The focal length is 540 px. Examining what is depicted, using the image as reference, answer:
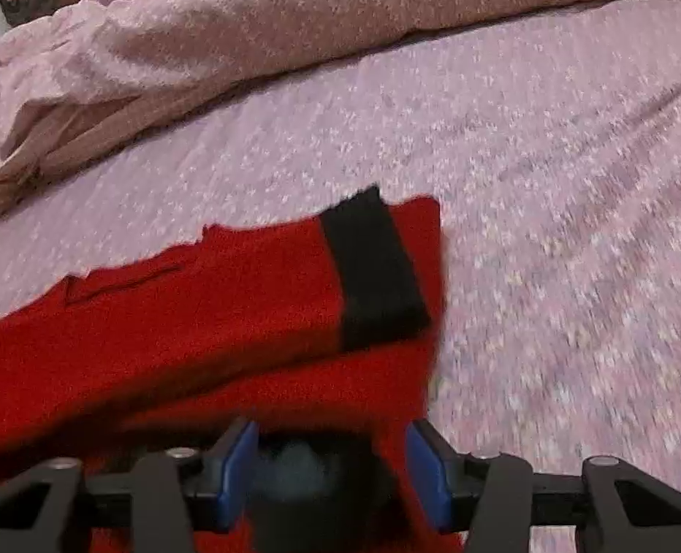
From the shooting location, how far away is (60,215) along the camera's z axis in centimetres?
57.9

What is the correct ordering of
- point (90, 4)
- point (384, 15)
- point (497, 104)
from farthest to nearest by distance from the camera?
point (90, 4)
point (384, 15)
point (497, 104)

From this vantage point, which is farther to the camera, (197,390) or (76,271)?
(76,271)

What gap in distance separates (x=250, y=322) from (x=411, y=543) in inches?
5.43

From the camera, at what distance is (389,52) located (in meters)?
0.620

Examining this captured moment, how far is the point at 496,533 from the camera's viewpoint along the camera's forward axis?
6.7 centimetres

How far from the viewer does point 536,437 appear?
0.209 meters

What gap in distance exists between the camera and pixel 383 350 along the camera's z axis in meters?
0.241

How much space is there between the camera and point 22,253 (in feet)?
1.772

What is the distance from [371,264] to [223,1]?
0.482 meters

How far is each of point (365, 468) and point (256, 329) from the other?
9.2 centimetres

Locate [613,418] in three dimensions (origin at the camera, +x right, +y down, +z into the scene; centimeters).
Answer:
(11.5, 5.8, 20.2)

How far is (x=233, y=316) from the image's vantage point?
28.2 centimetres

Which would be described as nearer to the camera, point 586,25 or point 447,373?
point 447,373

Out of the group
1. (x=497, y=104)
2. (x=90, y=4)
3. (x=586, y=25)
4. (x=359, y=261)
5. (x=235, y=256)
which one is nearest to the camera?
(x=359, y=261)

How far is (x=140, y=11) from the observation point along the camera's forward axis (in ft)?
2.006

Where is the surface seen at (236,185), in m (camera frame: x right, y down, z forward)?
(-0.093, -0.082, 0.477)

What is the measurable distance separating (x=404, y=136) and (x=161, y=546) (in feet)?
1.373

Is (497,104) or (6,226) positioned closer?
(497,104)

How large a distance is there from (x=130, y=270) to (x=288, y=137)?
0.208m

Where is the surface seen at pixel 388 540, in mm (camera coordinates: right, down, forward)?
(18, 96, 182)

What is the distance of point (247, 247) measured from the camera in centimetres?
32.2

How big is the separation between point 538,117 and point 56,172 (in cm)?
61.3
